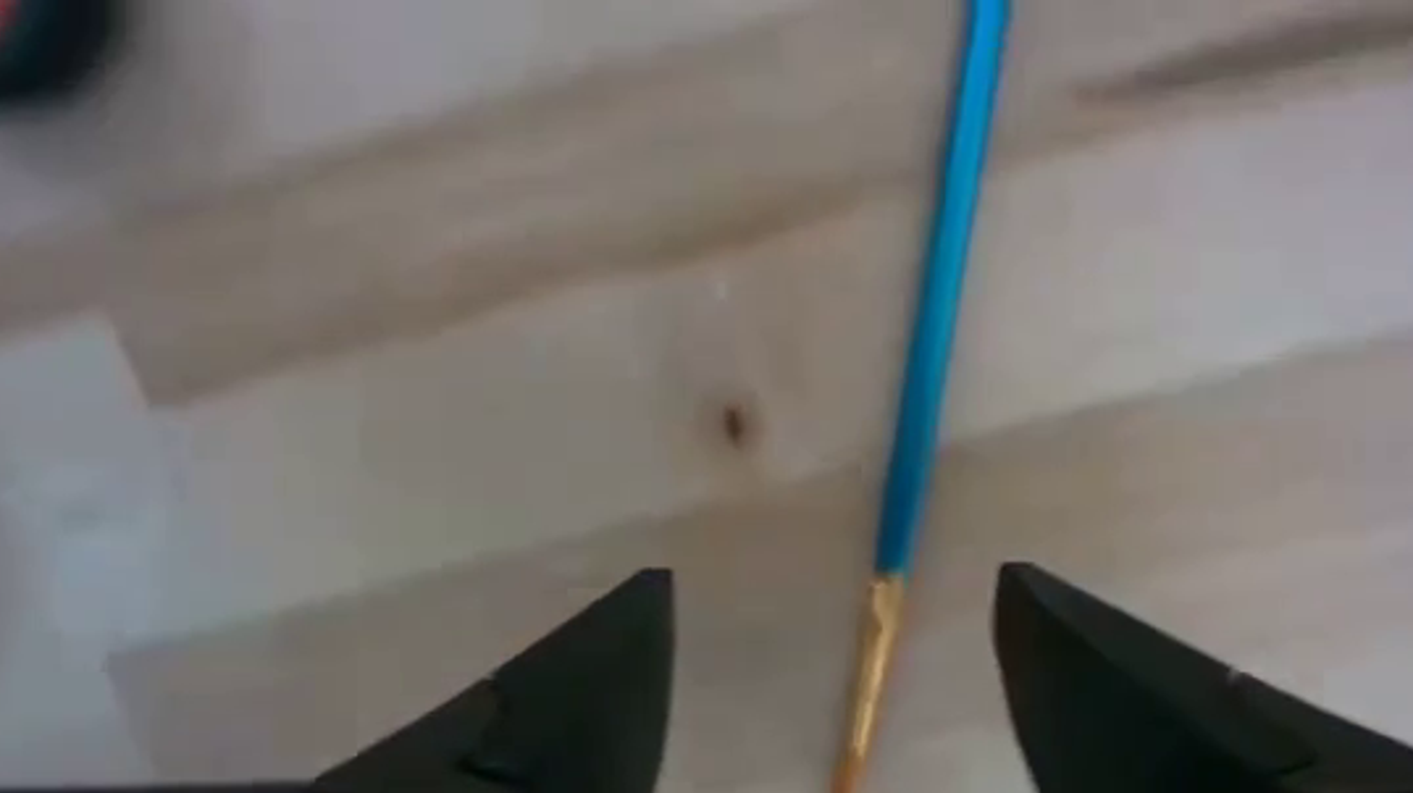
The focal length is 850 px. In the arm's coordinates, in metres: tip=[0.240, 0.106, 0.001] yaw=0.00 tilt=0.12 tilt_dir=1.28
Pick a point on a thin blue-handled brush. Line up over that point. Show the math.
Thin blue-handled brush: at (928, 395)
Going straight down, the gripper lands at: (843, 567)
Gap right in the image ≈ 0.011 m
Gap up in the image ≈ 0.025 m
Image right, in the arm's axes = (cos(yaw), sin(yaw)) = (cos(0.00), sin(0.00)) = (1.000, 0.000)
Image up, in the arm's axes = (-sin(yaw), cos(yaw)) = (0.000, 1.000)
Move = gap right · image right + gap up · image up = 0.011 · (1.000, 0.000) + 0.025 · (0.000, 1.000) = (0.011, 0.025) m
Goal = tip + move = (0.240, 0.106) + (0.011, 0.025) = (0.251, 0.131) m
Distance to move = √(0.011² + 0.025²) = 0.027 m
Lined up to begin with (within 0.02 m)? 0.027 ≥ 0.02, so no
